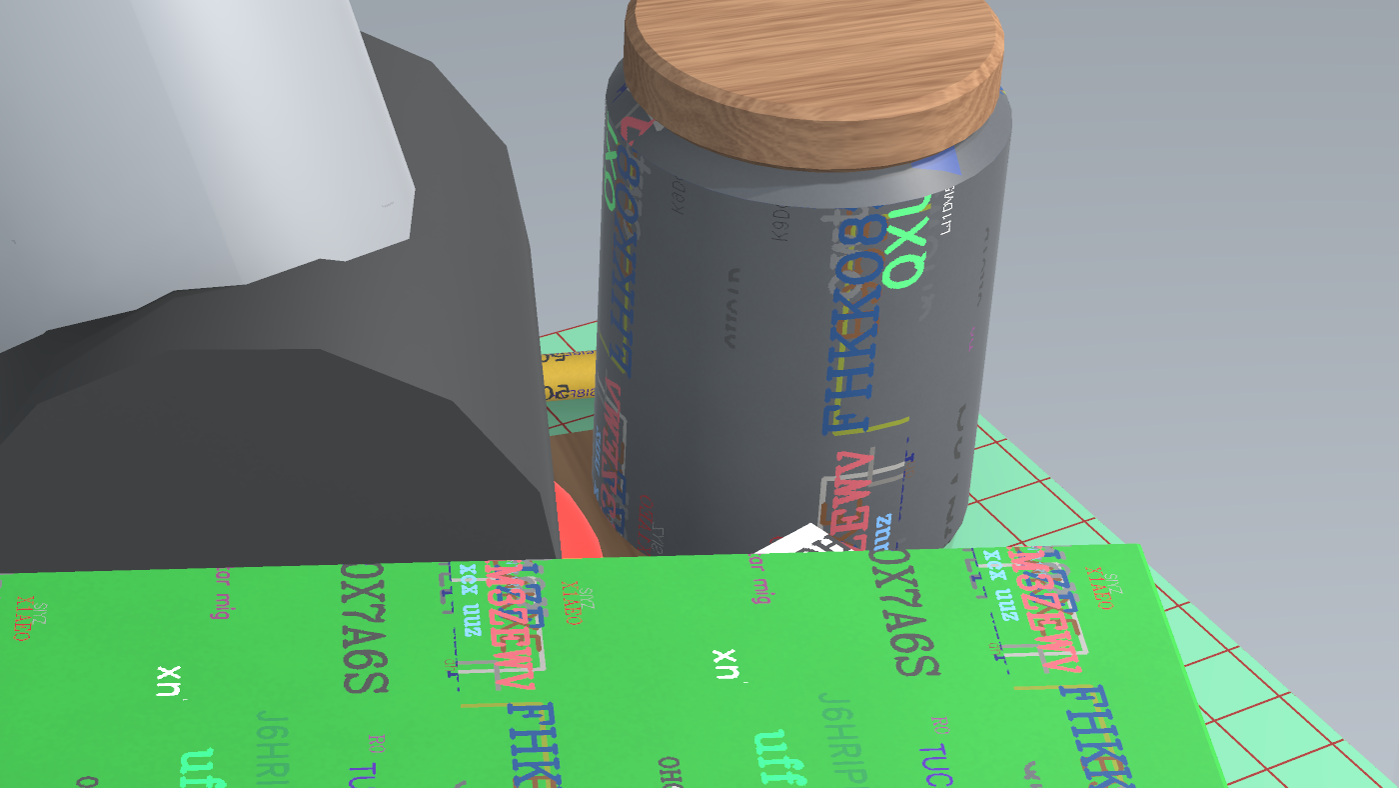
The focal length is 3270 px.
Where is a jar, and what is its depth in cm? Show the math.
Position in the image: (796, 270)
Edge pixels: (600, 270), (993, 284)
Size in pixels = sqrt((993 - 600)**2 + (284 - 270)**2) = 393 px
Real size ~ 8.3 cm
Depth = focal length * real size / size in pixels = 3270 * 8.3 / 393 = 69.1 cm
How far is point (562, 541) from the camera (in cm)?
64.5
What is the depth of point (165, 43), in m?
0.446
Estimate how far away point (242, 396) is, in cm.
45.9
